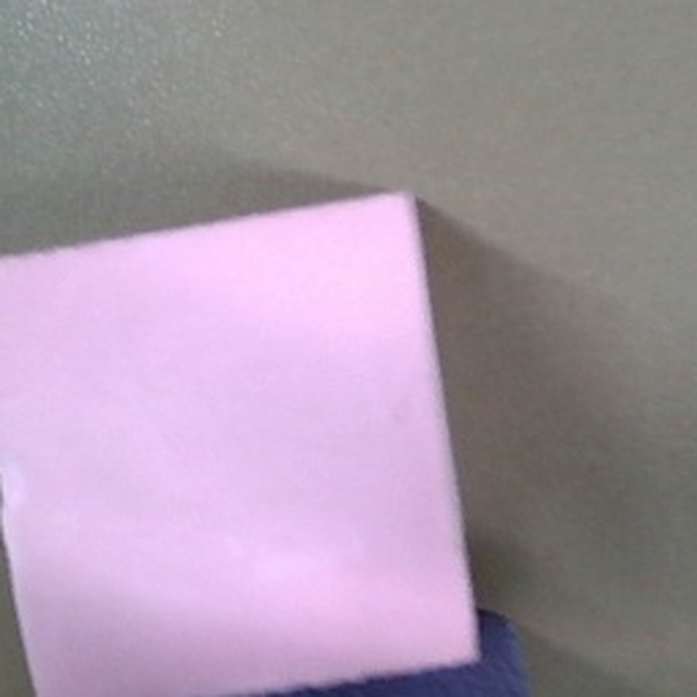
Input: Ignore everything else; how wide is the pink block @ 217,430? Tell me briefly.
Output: From the image, the width of the pink block @ 217,430 is estimated at 5.8 cm.
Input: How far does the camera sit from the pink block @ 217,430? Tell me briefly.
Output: The pink block @ 217,430 sits 13.5 cm from the camera.
